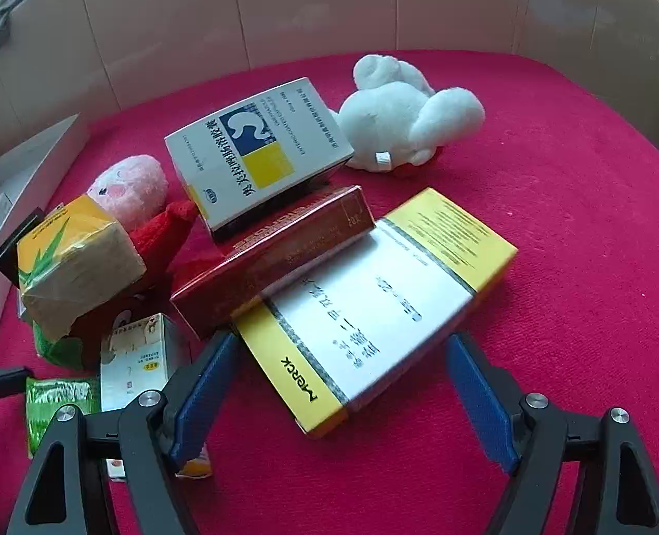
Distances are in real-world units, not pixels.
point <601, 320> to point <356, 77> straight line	21cm
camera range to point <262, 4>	28cm
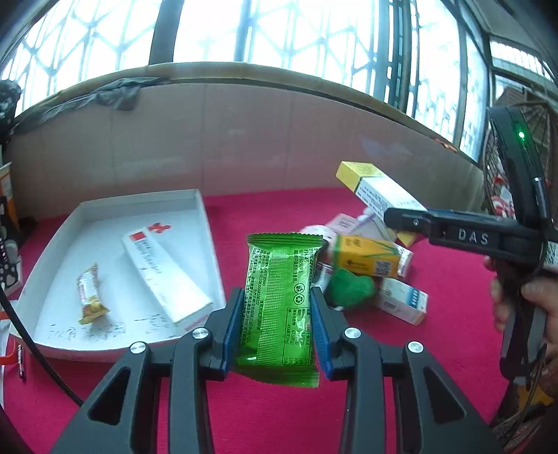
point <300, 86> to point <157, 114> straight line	34cm
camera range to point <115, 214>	32cm
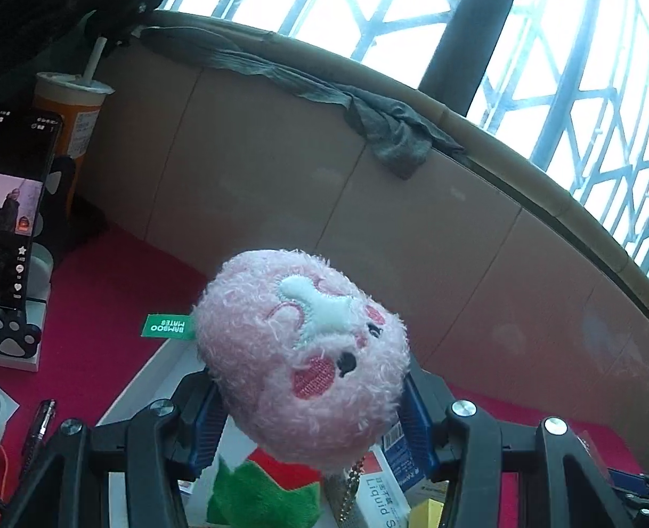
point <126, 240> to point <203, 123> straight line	16cm
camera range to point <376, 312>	10cm
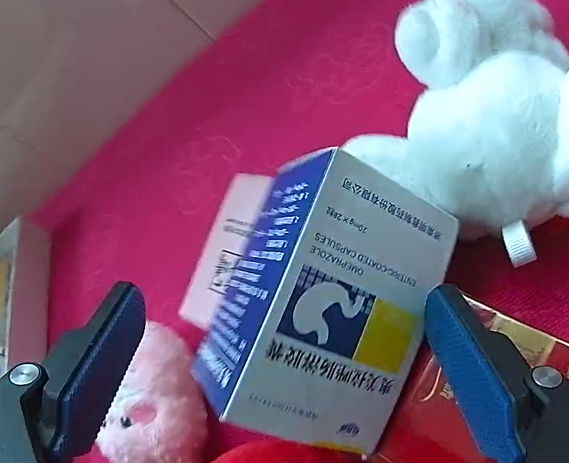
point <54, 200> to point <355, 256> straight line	39cm
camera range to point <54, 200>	40cm
